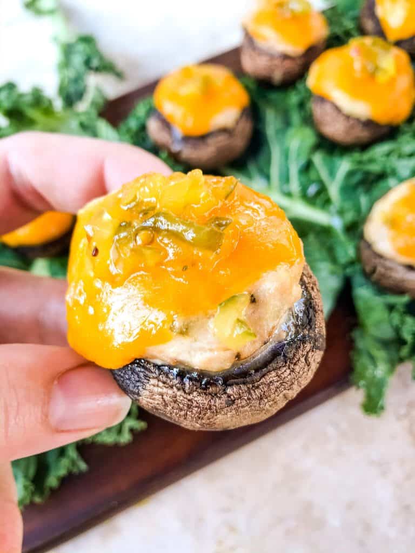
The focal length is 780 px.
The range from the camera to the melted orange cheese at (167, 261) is 13.8 centimeters.
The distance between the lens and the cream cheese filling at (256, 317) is 14.2 centimeters.
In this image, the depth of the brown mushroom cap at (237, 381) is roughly 15.1 centimeters.
